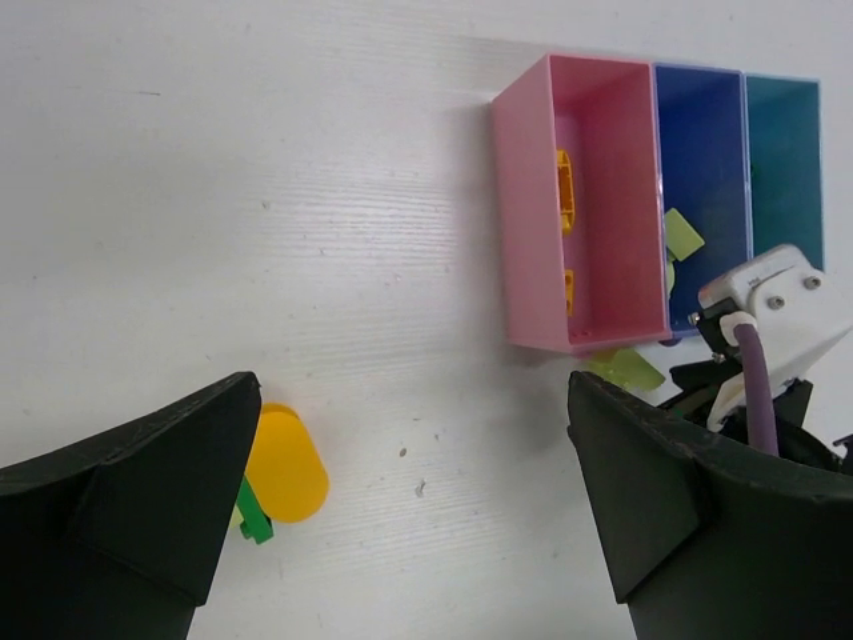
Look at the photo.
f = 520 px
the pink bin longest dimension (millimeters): 168
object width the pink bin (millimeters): 97
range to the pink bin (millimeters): 359
